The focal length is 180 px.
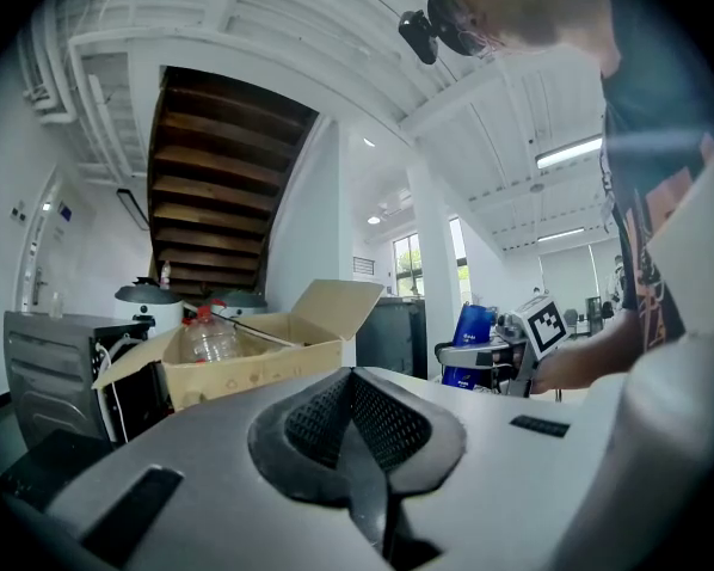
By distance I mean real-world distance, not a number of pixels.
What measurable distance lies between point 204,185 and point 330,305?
164.3cm

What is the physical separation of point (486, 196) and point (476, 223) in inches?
21.88

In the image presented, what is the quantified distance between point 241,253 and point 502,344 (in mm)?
2417

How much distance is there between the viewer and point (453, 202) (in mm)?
2221

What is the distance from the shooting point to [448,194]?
6.659 feet

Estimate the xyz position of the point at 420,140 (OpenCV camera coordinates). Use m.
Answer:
(0.686, -1.515, 1.519)

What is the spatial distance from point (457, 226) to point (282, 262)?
6272 mm

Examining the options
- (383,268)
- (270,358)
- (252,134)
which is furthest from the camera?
(383,268)

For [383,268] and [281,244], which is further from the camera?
[383,268]

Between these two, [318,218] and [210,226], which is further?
[210,226]

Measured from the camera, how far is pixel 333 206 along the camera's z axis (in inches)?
40.44

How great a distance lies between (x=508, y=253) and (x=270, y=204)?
255.79 inches

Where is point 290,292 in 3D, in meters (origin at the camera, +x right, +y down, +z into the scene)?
(-0.575, 0.060, 1.504)

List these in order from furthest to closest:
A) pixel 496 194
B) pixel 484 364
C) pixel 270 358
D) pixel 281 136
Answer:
1. pixel 496 194
2. pixel 281 136
3. pixel 270 358
4. pixel 484 364

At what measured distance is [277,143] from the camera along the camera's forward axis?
1233 millimetres

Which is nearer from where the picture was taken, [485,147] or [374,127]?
[374,127]

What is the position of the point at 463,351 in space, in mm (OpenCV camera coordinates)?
(152, 95, 229)

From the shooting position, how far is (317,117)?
1122 millimetres

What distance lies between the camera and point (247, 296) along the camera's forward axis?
1.34m

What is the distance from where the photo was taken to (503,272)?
4.87 metres

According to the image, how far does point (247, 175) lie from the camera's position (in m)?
1.27

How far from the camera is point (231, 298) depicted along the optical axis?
1.22 m

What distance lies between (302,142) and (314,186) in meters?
0.46
